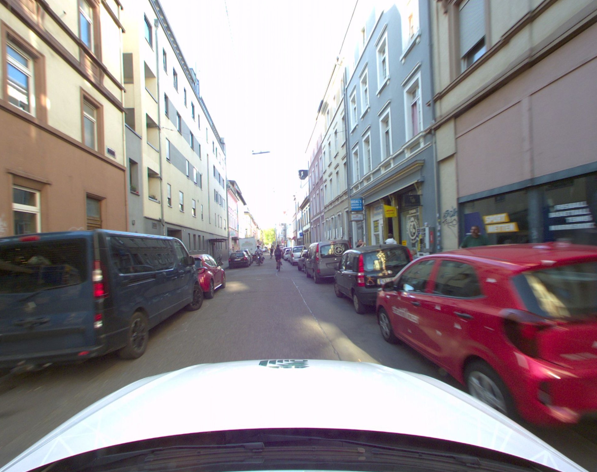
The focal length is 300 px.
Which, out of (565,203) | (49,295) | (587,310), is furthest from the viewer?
(565,203)

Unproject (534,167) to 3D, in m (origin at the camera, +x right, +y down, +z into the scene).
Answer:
(4.77, -1.37, 6.45)

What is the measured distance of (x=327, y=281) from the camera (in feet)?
44.0

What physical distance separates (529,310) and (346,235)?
65.2 feet

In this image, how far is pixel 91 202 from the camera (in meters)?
10.5

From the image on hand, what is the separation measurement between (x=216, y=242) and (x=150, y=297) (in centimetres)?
3068

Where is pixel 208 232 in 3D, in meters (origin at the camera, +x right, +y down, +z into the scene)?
(-9.19, -0.35, 29.59)

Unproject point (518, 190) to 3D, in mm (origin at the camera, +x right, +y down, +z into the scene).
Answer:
(4797, -975, 6920)

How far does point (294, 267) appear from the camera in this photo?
931 inches

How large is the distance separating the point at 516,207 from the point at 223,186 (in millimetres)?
39106

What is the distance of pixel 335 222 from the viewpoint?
82.6 feet

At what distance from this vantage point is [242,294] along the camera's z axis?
10.1 metres

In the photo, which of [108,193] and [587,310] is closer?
[587,310]

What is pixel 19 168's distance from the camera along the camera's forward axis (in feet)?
23.4

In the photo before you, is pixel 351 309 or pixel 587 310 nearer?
pixel 587 310

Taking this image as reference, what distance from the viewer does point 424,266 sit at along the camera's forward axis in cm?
392

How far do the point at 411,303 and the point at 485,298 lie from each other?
51.0 inches

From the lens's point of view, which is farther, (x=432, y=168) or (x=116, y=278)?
(x=432, y=168)

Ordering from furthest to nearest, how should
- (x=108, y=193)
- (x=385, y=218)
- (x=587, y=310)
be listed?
(x=385, y=218)
(x=108, y=193)
(x=587, y=310)

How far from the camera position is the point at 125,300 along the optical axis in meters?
4.05

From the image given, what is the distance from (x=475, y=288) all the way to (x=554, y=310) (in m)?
0.60

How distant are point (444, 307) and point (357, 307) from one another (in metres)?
4.03

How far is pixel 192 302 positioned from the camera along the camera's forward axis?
25.5ft
